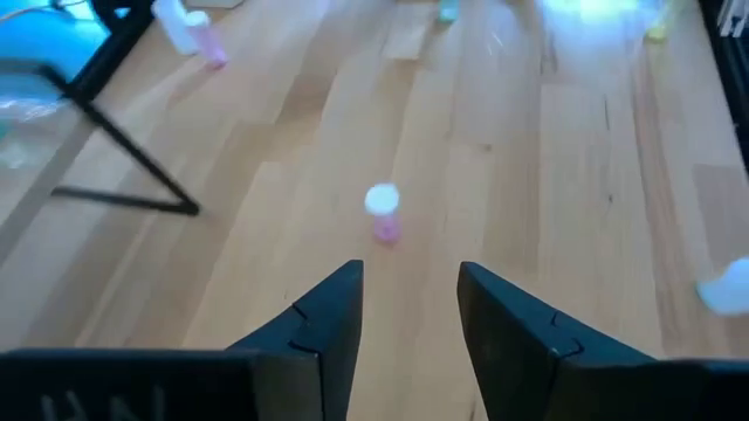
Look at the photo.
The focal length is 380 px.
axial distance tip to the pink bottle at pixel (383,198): 187mm.
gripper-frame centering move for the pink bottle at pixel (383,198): 7mm to the left, then 34mm down.
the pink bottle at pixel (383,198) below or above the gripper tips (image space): Above.
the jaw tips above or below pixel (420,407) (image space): Above.
